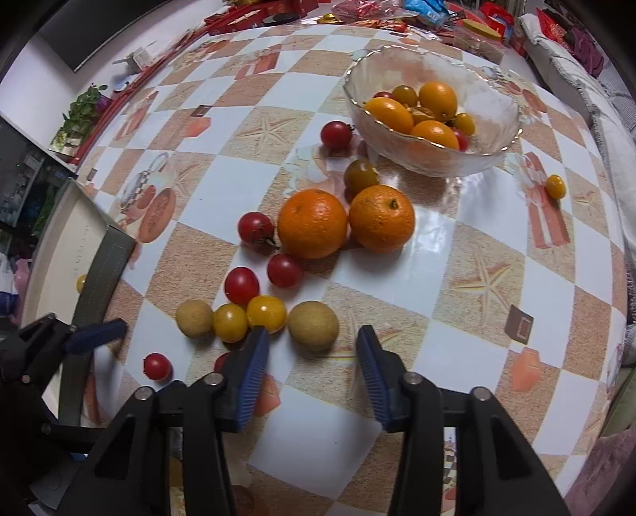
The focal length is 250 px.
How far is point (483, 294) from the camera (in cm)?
12.2
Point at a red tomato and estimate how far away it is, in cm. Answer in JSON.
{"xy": [241, 287], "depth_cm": 13.2}
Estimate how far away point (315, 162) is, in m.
0.163
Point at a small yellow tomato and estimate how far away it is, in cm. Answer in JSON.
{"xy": [230, 319], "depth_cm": 12.6}
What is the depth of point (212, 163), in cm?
18.1
